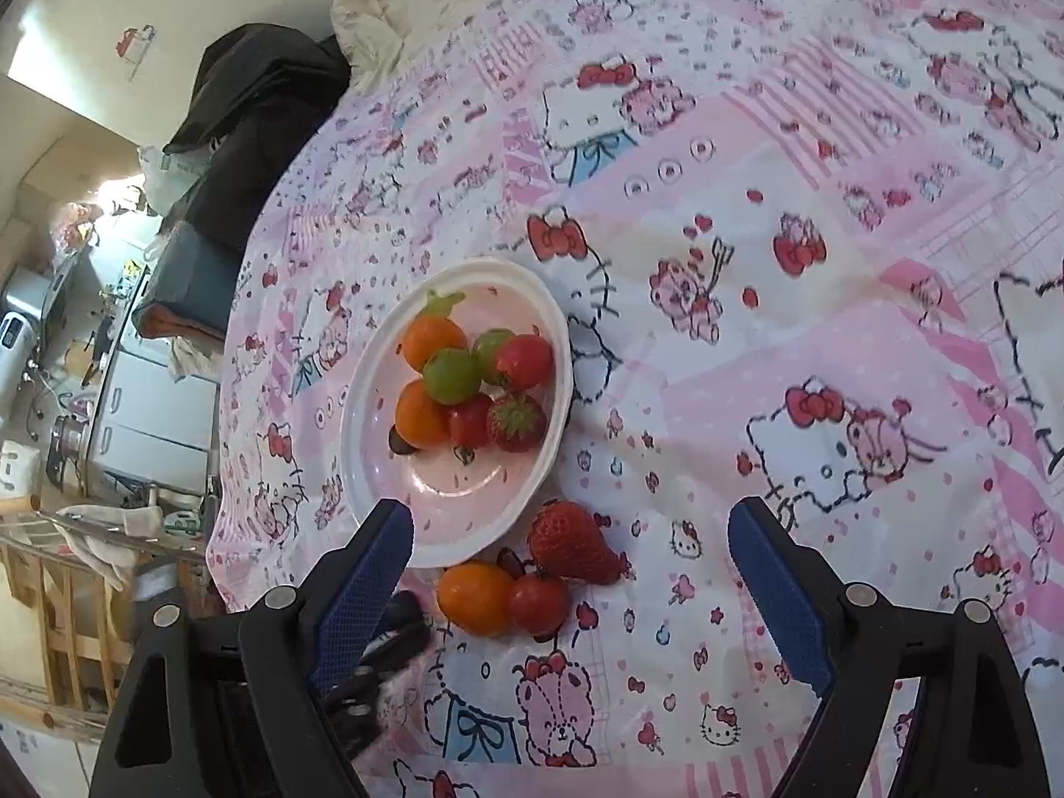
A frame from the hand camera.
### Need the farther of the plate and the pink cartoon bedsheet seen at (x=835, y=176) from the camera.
The plate.

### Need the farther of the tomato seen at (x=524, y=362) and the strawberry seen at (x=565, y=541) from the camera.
The tomato.

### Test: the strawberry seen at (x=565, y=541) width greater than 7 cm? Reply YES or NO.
NO.

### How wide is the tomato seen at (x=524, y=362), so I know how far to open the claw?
3.0 cm.

